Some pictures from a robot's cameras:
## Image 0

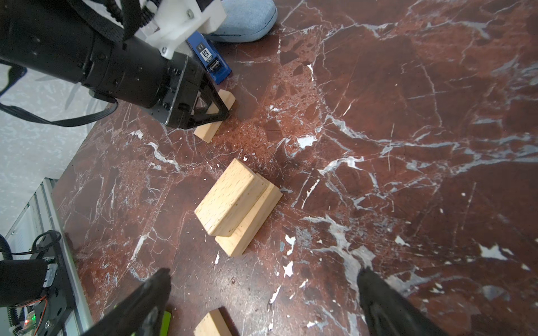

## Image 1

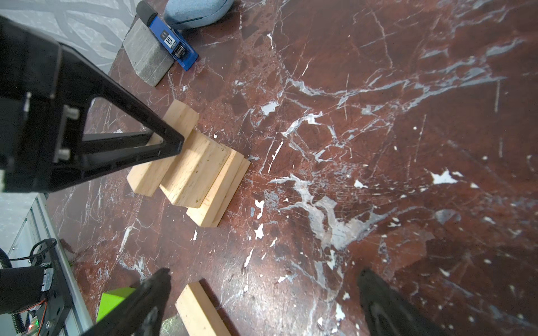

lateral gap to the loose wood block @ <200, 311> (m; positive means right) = -0.054
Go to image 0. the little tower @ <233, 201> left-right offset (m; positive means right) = -0.022
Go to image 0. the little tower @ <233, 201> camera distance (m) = 0.157
